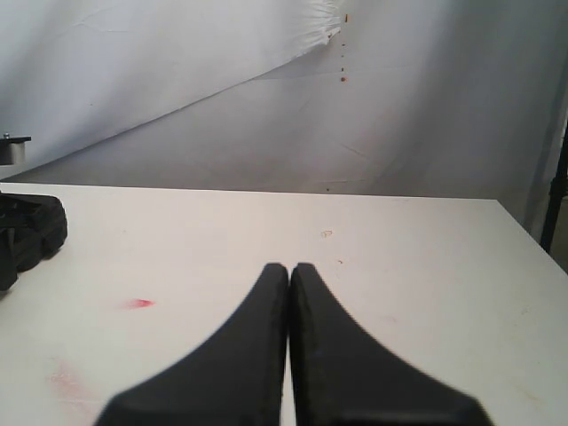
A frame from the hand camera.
**Question:** Distance from the spot at pixel column 272, row 280 to the spot at pixel column 278, row 176 (mm)?
**Answer:** roughly 916 mm

**Question:** Distance of the spot at pixel column 53, row 230 from the lens (mm)?
**Answer:** 515 mm.

**Question:** i need the depth for the spot at pixel column 466, row 195
Report lengths in mm.
**Answer:** Around 1030 mm.

**Question:** Give me the depth of the spot at pixel column 450, row 106. Report lengths in mm.
**Answer:** The spot at pixel column 450, row 106 sits about 947 mm away.

**Question:** What's the camera's distance to the spot at pixel column 278, row 176 (mm)?
**Answer:** Around 1018 mm.

